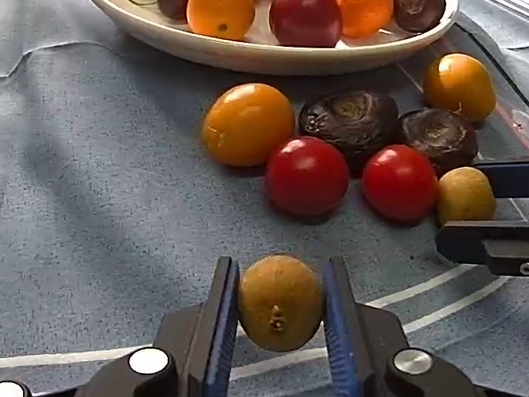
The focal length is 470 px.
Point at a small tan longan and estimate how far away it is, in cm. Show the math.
Position in the image: (281, 301)
Edge pixels: (280, 254), (280, 352)
Size in the image = 352 - 254 = 98 px
True size ≈ 2.4 cm
Distance = focal length × true size / size in the image = 470 × 2.4 / 98 = 11.5 cm
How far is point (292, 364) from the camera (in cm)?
14.2
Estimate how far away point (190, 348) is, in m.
0.085
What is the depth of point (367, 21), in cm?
26.6
